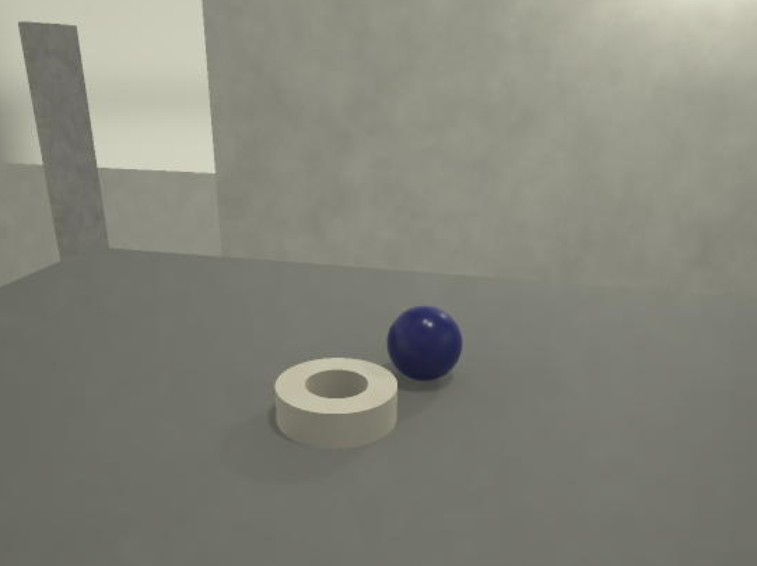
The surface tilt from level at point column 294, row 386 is 0 degrees.
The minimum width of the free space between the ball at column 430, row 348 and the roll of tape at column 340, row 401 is 1.5 cm.
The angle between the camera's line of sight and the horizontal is 18 degrees.
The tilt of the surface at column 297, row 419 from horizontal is 90 degrees.
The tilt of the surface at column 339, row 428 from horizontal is 90 degrees.
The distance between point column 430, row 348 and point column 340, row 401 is 6.5 cm.
